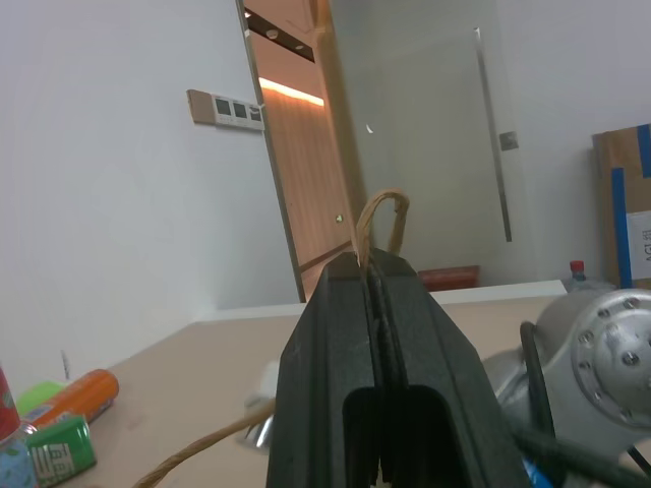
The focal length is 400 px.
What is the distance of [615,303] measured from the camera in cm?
18.8

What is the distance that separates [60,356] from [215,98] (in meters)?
0.735

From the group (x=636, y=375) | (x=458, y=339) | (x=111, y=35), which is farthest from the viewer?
(x=111, y=35)

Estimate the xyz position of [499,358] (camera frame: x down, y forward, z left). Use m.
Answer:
(0.061, 0.216, -0.095)

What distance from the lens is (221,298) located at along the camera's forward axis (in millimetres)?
996

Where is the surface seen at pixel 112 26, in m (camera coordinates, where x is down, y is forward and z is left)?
(-0.465, 0.840, 0.451)

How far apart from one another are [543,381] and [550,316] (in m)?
0.048

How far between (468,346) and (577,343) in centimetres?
16.0

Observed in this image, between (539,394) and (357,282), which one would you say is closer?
(357,282)

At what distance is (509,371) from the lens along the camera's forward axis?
0.201 meters

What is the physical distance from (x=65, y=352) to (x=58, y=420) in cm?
24.1

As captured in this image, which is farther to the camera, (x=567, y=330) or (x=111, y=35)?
(x=111, y=35)

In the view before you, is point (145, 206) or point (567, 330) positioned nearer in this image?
point (567, 330)

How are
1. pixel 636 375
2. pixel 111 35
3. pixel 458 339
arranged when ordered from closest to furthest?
pixel 458 339
pixel 636 375
pixel 111 35

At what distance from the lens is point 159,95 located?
2.997 ft

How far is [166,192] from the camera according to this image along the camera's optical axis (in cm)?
89.7

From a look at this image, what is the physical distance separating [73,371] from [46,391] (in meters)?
0.142

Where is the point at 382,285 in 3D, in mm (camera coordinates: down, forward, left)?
(7, 75, -11)

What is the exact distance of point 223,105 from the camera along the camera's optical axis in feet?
3.637

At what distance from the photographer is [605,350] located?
0.184m

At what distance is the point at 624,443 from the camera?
18.2cm

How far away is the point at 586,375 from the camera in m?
0.187

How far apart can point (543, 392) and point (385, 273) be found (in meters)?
0.153
